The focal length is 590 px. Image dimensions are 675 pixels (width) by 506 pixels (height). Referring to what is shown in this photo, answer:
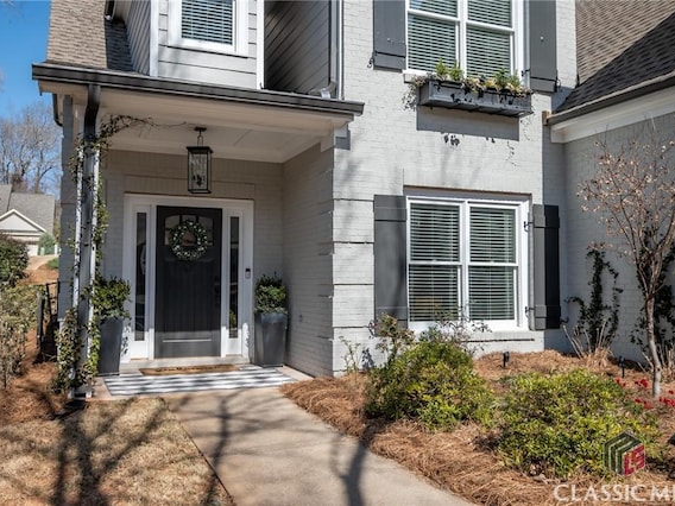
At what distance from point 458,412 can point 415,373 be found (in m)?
0.44

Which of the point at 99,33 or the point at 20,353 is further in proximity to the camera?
the point at 99,33

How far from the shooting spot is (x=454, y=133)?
725cm

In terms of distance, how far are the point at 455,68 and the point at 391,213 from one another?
78.4 inches

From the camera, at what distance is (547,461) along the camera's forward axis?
3.47 metres

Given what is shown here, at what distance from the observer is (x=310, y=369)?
699cm

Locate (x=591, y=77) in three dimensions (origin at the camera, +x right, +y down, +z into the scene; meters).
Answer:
(3.40, -2.35, 7.96)

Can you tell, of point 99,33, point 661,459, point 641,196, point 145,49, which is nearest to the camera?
point 661,459

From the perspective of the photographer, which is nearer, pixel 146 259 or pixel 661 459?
pixel 661 459

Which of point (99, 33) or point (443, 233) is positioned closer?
point (443, 233)

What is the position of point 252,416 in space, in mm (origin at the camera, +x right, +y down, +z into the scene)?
(-756, 1453, 5191)

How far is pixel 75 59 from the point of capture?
7388 mm

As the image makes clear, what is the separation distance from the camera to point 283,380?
6.74m

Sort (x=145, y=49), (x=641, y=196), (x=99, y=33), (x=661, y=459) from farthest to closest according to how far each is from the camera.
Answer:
(x=99, y=33), (x=145, y=49), (x=641, y=196), (x=661, y=459)

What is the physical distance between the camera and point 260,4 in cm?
718

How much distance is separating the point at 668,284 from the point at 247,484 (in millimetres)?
5256

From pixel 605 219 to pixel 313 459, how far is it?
14.0 feet

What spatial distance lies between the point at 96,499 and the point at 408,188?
16.0ft

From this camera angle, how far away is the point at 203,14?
700cm

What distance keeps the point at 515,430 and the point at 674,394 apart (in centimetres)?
263

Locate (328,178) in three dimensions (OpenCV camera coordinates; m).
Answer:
(-0.10, -0.85, 6.69)

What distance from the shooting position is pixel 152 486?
3468 millimetres

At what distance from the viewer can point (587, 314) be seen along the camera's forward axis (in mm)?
7476
